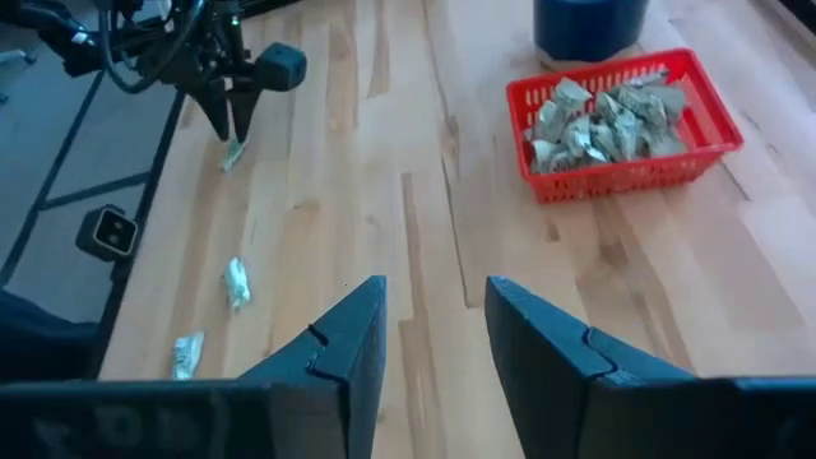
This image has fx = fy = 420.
Operator: my fingertips and the red basket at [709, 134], less than 800 mm apart? (yes/no)
Robot: Yes.
